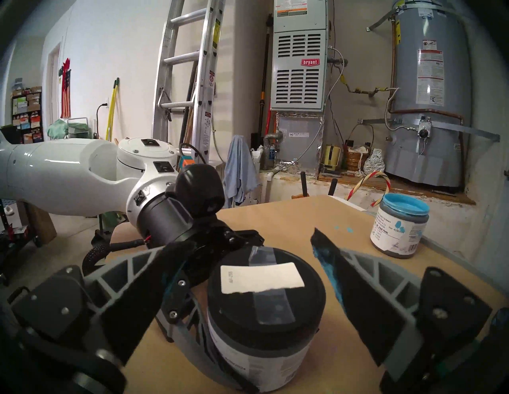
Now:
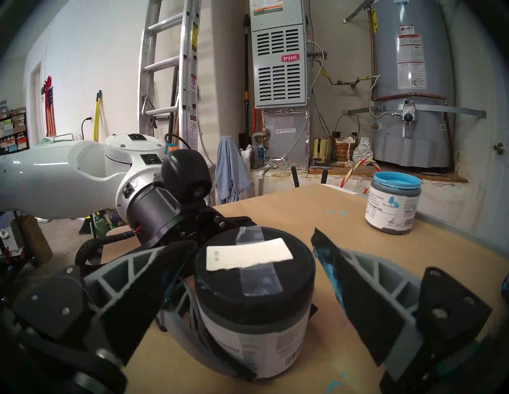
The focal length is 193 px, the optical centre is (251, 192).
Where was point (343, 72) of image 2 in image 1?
[362, 79]
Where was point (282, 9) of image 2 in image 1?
[306, 13]
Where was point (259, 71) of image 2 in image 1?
[278, 73]
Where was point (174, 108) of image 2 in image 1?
[190, 103]
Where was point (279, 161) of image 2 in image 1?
[289, 164]
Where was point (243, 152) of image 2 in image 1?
[254, 152]
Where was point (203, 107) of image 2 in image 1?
[219, 103]
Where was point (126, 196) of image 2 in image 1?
[138, 204]
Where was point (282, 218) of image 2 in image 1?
[288, 229]
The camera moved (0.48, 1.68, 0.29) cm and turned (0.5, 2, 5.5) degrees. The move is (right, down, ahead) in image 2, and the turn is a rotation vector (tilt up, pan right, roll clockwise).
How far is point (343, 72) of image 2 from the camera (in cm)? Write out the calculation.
Same point in image 1: (362, 79)
Lens distortion: too large to triangulate
Estimated depth ≈ 161.8 cm
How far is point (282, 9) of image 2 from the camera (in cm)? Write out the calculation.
Same point in image 1: (306, 13)
Lens distortion: too large to triangulate
Estimated depth ≈ 105.3 cm
